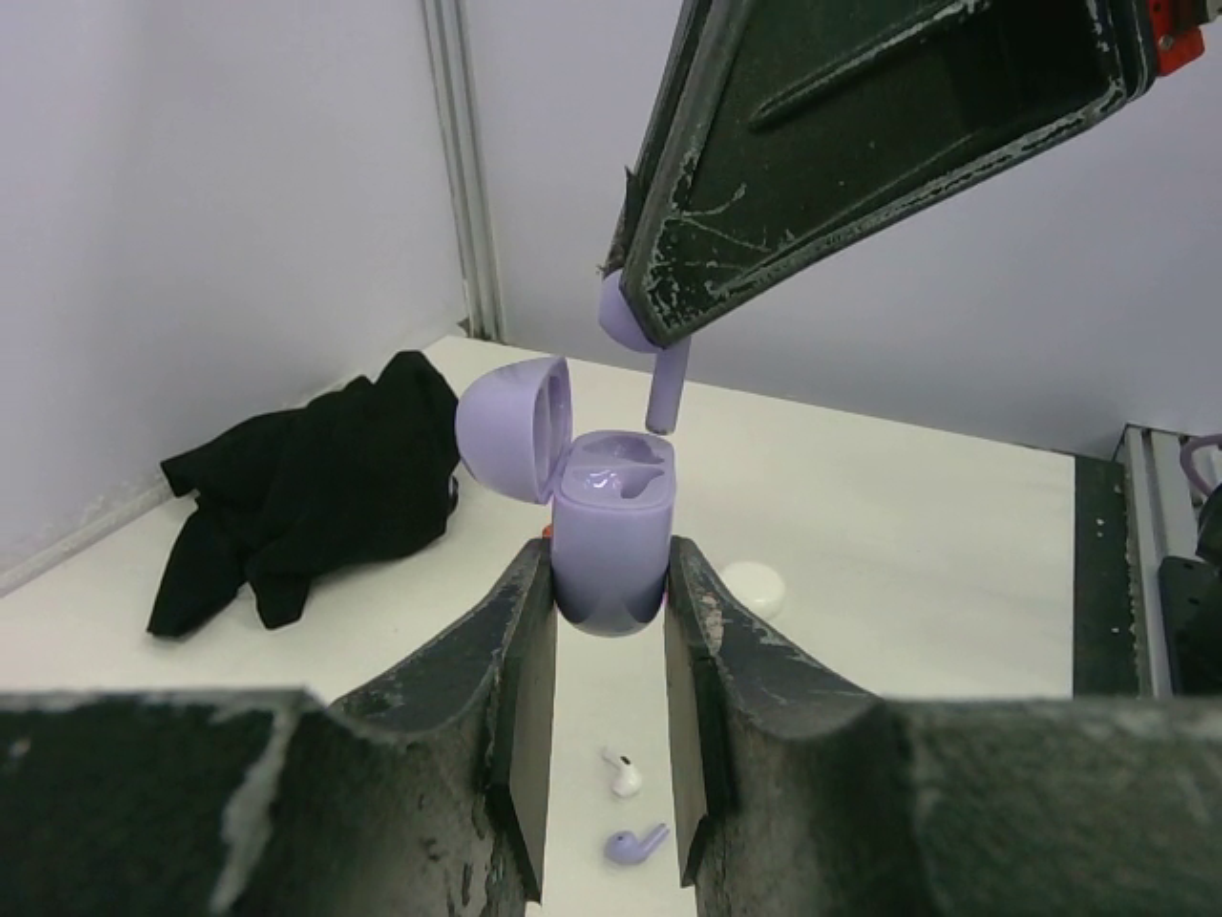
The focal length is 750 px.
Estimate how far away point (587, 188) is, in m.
0.836
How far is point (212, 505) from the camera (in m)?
0.569
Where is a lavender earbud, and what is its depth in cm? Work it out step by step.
Location: (625, 851)
Opposite edges: (604, 852), (664, 841)
Apparent span = sqrt((664 - 604)**2 + (852 - 841)**2) = 61 px
Physical span ~ 3.1 cm
Depth = focal length * physical span / apparent span = 750 * 3.1 / 61 = 38.1 cm
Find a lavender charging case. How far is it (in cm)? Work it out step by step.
Location: (608, 482)
Opposite edges: (510, 365), (661, 599)
Apparent span = sqrt((661 - 510)**2 + (599 - 365)**2) = 278 px
Physical span ~ 4.7 cm
Depth = focal length * physical span / apparent span = 750 * 4.7 / 278 = 12.7 cm
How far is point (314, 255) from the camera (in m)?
0.737
